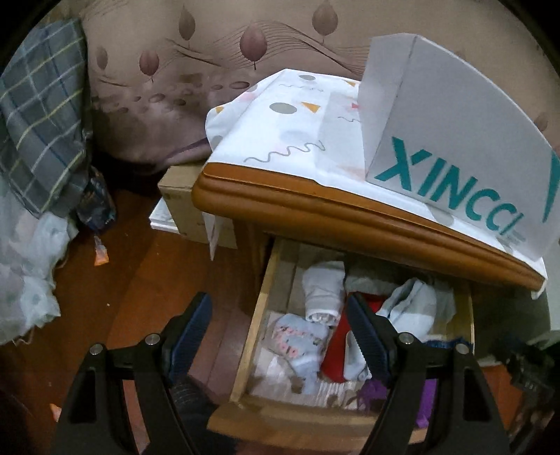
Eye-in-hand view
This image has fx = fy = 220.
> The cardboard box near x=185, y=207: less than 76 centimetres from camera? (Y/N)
Y.
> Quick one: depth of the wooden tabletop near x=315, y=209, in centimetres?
14 centimetres.
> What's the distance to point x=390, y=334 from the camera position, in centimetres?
7 centimetres.
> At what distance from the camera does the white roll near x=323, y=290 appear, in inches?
11 inches.
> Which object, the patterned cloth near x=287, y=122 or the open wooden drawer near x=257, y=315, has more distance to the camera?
The open wooden drawer.
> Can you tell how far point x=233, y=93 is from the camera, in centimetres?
41 centimetres.
